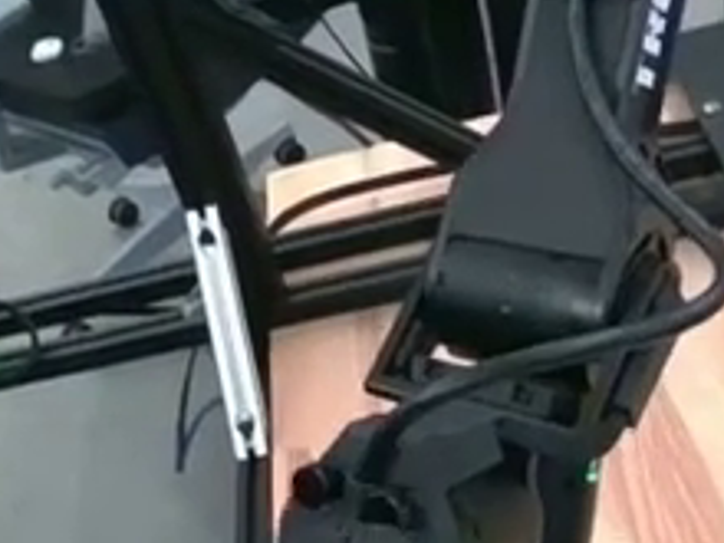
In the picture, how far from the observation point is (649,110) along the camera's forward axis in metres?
0.354

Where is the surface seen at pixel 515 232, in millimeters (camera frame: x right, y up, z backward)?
(47, 12, -355)

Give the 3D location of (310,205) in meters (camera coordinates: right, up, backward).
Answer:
(-0.039, 0.046, -0.784)

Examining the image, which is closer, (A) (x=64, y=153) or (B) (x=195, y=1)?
(B) (x=195, y=1)

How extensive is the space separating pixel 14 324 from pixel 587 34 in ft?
1.821

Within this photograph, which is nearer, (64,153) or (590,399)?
(590,399)

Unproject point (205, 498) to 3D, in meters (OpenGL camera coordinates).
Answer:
(-0.262, -0.378, -1.737)

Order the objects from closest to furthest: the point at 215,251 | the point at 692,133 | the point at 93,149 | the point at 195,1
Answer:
1. the point at 195,1
2. the point at 215,251
3. the point at 692,133
4. the point at 93,149

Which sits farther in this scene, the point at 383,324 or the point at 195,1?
the point at 383,324

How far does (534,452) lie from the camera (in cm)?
33.2

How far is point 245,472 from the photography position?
63.1 cm

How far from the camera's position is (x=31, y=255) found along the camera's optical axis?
2.374 meters

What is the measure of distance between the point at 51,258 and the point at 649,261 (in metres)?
2.143

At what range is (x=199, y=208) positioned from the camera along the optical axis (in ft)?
2.128

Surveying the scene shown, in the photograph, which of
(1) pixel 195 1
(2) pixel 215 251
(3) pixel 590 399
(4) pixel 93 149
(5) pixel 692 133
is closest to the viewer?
(3) pixel 590 399

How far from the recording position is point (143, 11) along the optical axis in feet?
1.870

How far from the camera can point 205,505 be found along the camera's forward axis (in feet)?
5.659

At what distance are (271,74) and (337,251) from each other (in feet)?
0.562

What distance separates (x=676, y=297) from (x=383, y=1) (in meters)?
0.721

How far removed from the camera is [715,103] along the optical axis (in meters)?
0.743

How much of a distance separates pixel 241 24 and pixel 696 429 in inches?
12.69

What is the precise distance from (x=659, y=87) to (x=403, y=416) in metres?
0.133

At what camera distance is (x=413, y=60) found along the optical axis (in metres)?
1.089
